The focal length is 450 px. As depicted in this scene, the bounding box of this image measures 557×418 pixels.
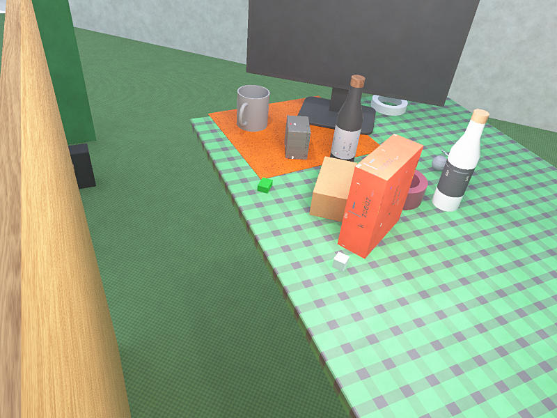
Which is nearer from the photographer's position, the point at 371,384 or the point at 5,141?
the point at 5,141

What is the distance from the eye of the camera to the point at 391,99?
142.6 centimetres

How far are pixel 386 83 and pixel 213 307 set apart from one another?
1.17 metres

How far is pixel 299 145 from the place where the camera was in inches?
43.29

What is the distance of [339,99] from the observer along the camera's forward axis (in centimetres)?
129.9

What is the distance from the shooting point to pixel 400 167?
0.79 meters

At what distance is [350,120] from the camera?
1.01 m

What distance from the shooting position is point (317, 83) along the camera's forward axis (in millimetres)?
1274

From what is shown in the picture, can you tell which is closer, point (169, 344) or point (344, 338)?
point (344, 338)

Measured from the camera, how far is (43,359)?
28.8cm

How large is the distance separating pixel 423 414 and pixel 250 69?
3.289ft

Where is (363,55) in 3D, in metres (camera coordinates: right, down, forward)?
(0.227, -0.411, 1.197)

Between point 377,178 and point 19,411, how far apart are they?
64.0 centimetres

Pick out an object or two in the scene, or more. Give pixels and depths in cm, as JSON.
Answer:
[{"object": "mug", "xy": [253, 108], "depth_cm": 117.1}, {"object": "ball", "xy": [438, 163], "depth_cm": 111.2}, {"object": "block", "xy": [340, 261], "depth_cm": 82.8}]

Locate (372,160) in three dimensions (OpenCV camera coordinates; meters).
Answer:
(0.167, -0.086, 0.796)

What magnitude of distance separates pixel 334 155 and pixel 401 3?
16.22 inches

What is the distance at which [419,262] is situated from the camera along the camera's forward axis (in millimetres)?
876

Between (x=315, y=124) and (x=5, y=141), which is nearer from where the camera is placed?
(x=5, y=141)
